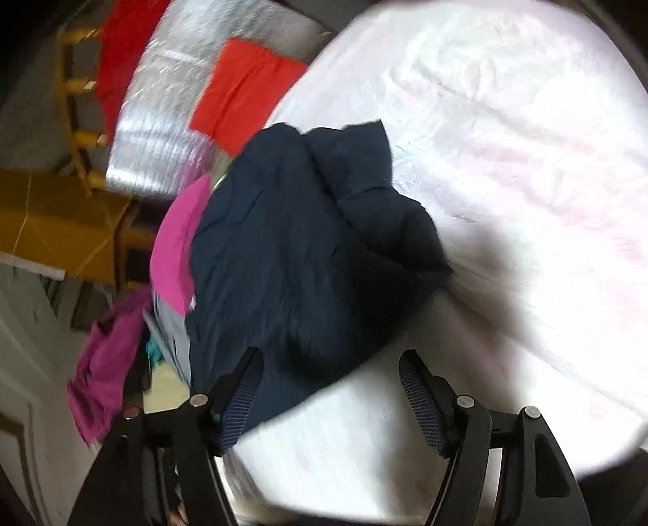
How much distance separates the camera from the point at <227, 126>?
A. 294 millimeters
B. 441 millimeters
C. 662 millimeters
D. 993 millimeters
C
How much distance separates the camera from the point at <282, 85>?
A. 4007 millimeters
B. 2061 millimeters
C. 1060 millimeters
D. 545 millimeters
D
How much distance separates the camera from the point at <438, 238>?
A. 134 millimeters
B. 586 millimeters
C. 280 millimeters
A
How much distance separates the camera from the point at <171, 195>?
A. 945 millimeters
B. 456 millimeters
A
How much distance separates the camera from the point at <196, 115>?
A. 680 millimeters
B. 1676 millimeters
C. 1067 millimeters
A
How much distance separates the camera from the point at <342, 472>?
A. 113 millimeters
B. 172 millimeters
B
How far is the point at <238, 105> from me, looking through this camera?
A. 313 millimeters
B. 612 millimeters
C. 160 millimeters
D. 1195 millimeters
B
